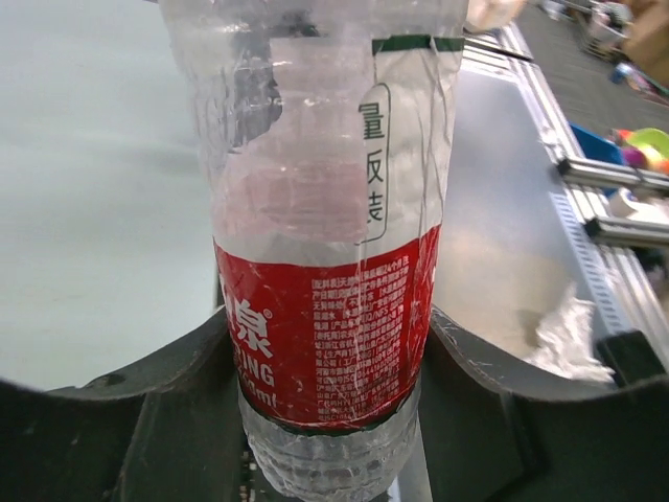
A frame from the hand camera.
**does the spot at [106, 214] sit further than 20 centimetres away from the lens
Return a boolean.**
true

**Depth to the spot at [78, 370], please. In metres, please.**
0.329 metres.

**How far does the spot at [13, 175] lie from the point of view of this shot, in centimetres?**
It's about 39.5 centimetres away.

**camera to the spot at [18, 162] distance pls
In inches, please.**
15.8 inches.

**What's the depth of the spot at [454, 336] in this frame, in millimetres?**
Its depth is about 101 millimetres.

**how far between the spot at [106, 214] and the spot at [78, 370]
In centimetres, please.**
About 15.5 centimetres, straight-line.

